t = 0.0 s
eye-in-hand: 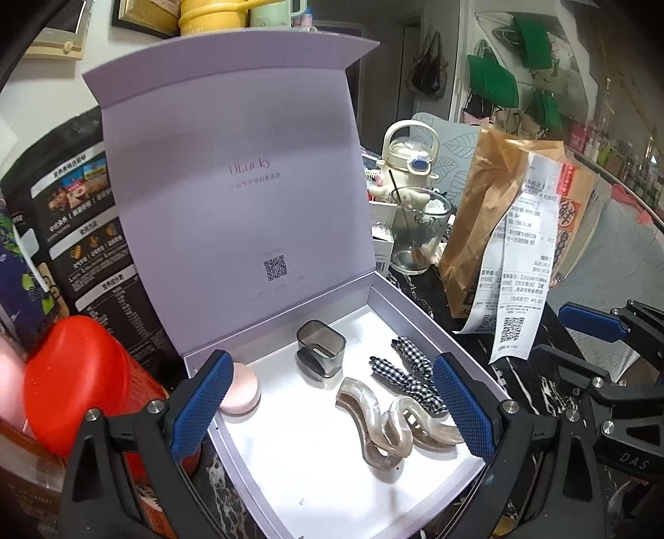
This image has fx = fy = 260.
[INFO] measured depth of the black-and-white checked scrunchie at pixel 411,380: 22.0 cm
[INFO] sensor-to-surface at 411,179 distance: 36.4 cm
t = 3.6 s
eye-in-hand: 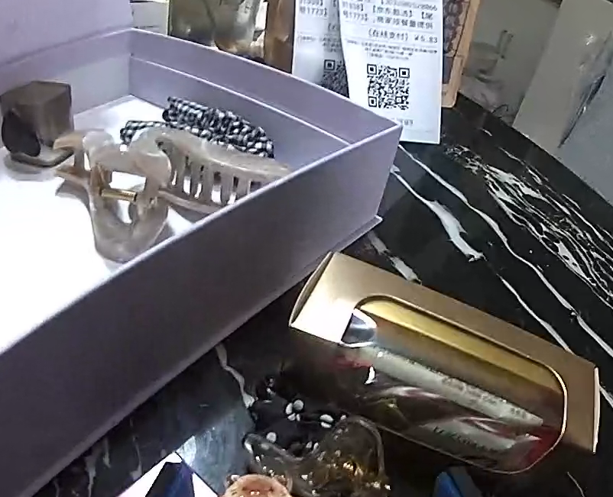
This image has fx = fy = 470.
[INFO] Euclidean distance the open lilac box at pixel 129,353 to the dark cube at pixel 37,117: 17.1 cm
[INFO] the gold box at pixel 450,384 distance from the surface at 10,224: 21.3 cm
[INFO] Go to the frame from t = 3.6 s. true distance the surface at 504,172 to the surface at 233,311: 25.5 cm
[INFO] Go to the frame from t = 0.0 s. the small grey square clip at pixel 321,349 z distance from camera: 22.3 cm
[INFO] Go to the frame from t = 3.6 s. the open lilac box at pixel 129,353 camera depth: 13.0 cm
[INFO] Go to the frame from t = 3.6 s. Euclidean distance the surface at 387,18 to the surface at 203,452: 29.6 cm
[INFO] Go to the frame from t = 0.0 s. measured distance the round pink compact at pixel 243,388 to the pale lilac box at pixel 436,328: 19.2 cm
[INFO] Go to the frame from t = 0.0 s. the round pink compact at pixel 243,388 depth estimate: 21.0 cm
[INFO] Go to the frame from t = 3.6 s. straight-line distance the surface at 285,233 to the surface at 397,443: 8.4 cm
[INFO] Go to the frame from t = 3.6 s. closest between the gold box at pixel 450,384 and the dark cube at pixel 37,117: the gold box
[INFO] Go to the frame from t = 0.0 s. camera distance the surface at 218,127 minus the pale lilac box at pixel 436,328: -7.7 cm
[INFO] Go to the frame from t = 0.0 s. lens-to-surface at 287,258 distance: 22.0 cm
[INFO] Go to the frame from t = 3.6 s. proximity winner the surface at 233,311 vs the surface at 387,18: the surface at 233,311
